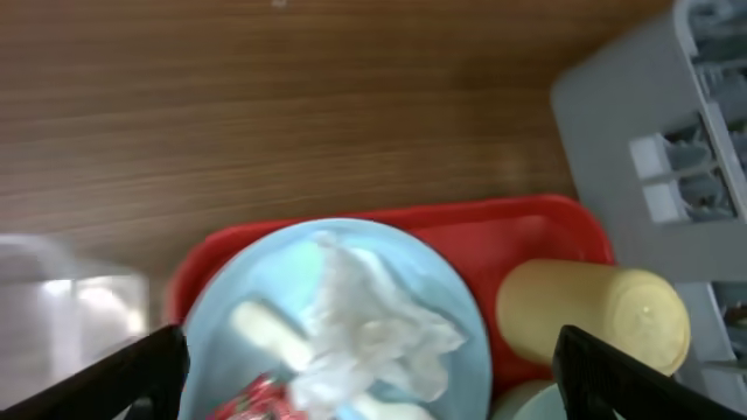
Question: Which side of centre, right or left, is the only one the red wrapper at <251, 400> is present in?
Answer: left

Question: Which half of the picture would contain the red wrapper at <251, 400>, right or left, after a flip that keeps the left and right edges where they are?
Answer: left

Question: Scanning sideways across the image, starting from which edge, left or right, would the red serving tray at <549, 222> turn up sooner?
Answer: right

